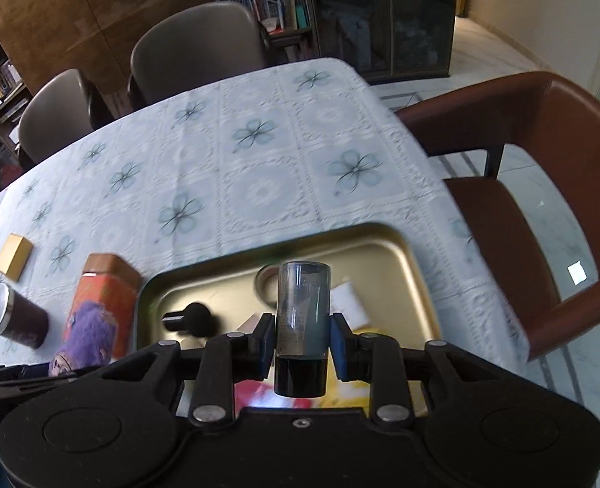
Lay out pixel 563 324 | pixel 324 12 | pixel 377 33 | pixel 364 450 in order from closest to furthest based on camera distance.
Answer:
pixel 364 450 < pixel 563 324 < pixel 324 12 < pixel 377 33

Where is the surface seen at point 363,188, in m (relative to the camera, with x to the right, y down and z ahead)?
(0.080, -0.070, 0.389)

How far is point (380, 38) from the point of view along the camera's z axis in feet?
5.04

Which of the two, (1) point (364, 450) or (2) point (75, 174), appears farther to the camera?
(2) point (75, 174)

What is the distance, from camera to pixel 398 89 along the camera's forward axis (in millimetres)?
1674

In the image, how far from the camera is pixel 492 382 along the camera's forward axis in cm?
6.0

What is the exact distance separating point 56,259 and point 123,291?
9.46 inches

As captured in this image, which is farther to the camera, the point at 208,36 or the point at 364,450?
the point at 208,36

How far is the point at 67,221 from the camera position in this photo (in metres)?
0.47

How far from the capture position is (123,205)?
1.487 ft

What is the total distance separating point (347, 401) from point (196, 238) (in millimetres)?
278

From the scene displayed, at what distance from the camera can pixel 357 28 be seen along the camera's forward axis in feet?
4.90

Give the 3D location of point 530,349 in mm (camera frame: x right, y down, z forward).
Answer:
(314, 143, 324)

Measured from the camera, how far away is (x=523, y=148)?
0.61m

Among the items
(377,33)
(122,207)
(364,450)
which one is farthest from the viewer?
(377,33)

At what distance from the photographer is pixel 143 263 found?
1.262 ft

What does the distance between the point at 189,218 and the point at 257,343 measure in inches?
13.53

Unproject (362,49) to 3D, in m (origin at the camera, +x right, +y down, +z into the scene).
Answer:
(0.374, -1.175, 1.601)

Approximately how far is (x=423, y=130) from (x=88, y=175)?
70.7 centimetres

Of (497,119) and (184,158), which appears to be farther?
(497,119)

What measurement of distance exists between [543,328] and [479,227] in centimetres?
39.6

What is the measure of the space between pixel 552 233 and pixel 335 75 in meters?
1.20

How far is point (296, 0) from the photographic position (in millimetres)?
1261
